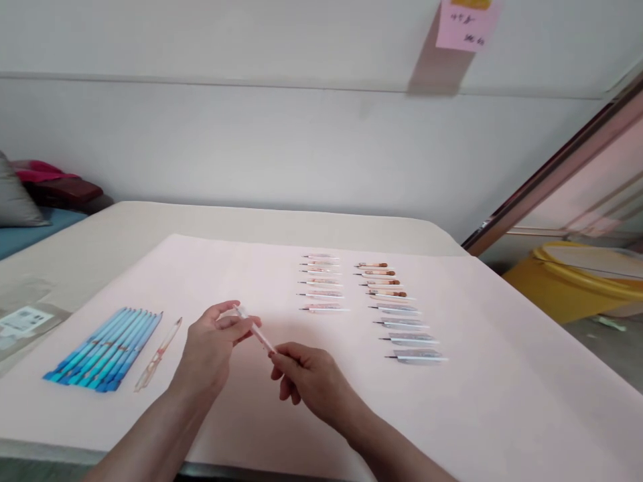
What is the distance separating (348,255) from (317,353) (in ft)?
1.341

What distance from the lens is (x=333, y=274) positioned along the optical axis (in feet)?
1.832

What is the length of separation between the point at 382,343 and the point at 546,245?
1.044 meters

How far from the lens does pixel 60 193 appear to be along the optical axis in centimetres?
55.0

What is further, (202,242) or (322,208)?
(322,208)

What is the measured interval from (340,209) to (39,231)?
1022mm

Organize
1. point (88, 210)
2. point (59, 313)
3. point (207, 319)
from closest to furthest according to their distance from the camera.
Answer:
1. point (207, 319)
2. point (59, 313)
3. point (88, 210)

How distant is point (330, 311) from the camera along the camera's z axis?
453mm

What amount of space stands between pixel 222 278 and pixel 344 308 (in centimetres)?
29.4

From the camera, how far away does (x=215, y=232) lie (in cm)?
60.5

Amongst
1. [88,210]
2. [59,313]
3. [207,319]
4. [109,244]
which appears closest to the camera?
[207,319]

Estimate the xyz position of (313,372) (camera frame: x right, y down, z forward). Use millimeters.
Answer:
(-11, 200, 243)

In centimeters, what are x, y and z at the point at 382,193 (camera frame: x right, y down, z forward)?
(21.9, -24.0, 87.0)

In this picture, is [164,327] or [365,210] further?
[365,210]

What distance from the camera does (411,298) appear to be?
53.5 centimetres

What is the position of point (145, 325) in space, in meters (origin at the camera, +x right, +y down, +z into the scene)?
(-0.328, 0.212, 0.337)

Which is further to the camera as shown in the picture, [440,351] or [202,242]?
[202,242]

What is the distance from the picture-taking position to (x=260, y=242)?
24.19 inches

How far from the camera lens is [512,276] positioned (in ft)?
3.718

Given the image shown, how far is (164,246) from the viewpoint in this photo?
519 mm

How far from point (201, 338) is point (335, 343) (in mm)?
261

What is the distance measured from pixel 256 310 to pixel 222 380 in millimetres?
208

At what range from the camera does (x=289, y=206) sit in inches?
32.75
